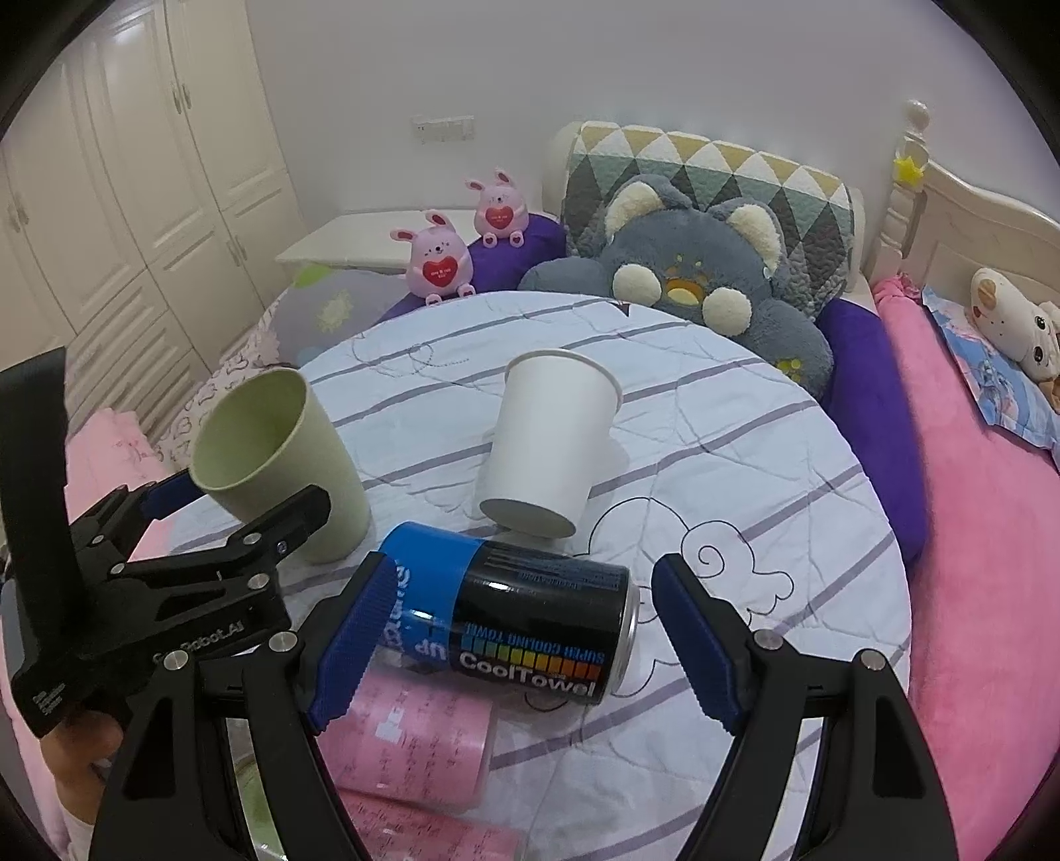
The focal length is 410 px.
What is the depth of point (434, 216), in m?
0.559
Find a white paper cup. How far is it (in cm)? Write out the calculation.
Pixel: (550, 444)
Edge pixels: (519, 532), (573, 352)
Size in pixels = √((573 - 519)² + (532 - 352)²) = 188 px
Actual size ≈ 10.1 cm
Distance = focal length × actual size / size in pixels = 410 × 10.1 / 188 = 22.0 cm
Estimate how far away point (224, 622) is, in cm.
8.1
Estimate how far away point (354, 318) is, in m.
0.917
